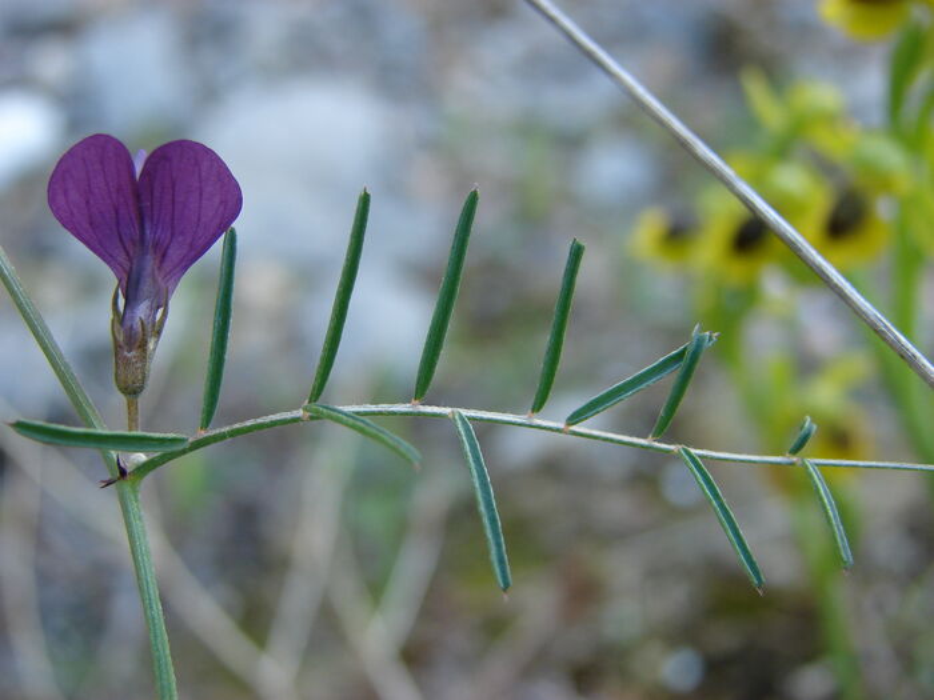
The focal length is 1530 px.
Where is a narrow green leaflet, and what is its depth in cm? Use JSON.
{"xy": [444, 299], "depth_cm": 11.5}
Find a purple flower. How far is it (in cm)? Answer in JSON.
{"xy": [142, 230], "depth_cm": 11.3}
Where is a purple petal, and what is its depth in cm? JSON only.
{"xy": [184, 204], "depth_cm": 11.0}
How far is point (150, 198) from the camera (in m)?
0.11
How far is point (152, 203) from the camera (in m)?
0.11
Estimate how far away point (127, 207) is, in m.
0.11
